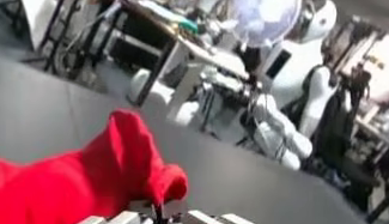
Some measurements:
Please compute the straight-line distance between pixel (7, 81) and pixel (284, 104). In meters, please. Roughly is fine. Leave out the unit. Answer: 1.75
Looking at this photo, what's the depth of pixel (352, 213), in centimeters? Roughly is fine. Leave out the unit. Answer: 79
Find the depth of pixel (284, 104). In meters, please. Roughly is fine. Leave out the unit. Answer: 2.08
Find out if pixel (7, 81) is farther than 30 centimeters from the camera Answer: Yes
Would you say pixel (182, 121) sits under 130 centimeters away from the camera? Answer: No
